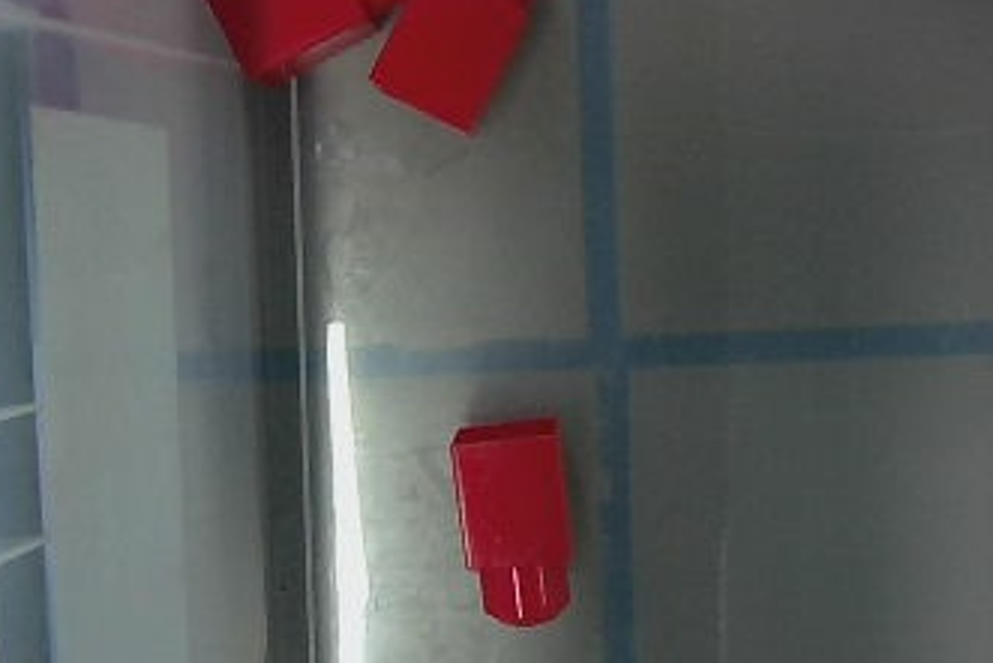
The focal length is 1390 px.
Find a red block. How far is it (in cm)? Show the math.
Location: (511, 490)
Edges: (503, 423), (528, 626)
Apparent size = sqrt((528 - 503)**2 + (626 - 423)**2) = 205 px
Actual size ~ 5.9 cm
Distance from the camera = focal length * actual size / apparent size = 1390 * 5.9 / 205 = 40.0 cm
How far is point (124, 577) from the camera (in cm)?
32.6
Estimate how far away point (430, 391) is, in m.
0.427
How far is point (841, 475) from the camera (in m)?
0.427
